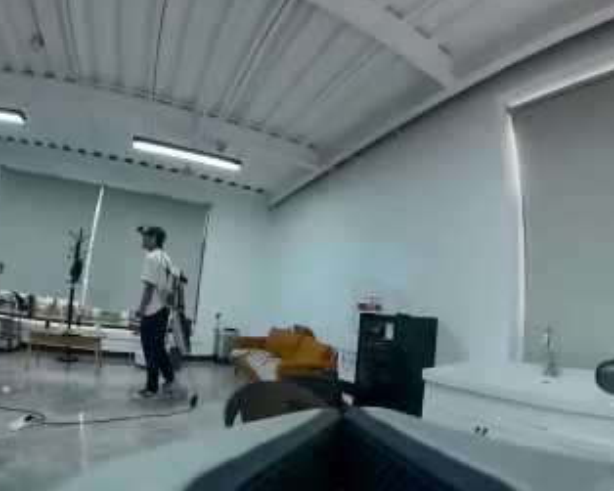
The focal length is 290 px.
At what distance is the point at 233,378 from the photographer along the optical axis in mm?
3588

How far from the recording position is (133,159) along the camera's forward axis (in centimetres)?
400.5

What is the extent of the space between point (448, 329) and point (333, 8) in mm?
2090

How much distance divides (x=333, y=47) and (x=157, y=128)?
227.7 centimetres

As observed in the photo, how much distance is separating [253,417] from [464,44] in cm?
262.2

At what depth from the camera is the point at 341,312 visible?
9.655ft

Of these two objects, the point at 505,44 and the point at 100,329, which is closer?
the point at 505,44

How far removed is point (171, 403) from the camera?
2.51 m

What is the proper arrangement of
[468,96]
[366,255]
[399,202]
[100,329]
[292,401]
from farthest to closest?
[100,329], [366,255], [399,202], [468,96], [292,401]

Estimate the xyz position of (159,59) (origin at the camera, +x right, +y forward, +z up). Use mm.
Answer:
(-1245, 2160, 1541)

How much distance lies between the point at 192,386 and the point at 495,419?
123.26 inches

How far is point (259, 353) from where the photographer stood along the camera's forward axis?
3.61 m

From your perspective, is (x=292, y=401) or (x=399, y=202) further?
(x=399, y=202)

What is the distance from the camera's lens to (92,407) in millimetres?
2113

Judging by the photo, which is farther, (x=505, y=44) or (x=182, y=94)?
(x=182, y=94)

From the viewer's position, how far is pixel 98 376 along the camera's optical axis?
115.56 inches

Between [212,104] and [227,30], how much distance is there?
97.9 centimetres

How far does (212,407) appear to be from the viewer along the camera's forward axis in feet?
8.34

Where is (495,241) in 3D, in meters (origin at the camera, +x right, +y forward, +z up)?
(1.153, 1.596, 0.038)

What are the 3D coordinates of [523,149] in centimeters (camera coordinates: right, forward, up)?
(143.7, 165.0, 67.9)

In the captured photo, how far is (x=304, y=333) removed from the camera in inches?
129.02

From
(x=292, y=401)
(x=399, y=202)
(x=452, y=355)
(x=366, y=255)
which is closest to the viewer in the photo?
(x=292, y=401)

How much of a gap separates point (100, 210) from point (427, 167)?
14.001ft
